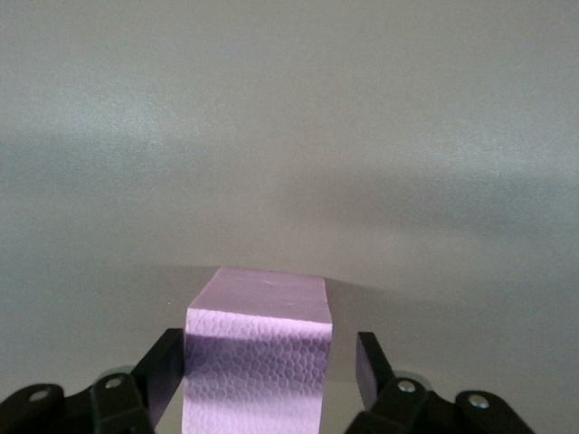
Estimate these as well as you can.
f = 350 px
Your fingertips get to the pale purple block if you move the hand 0.3 centimetres left, 2.1 centimetres up and 2.2 centimetres back.
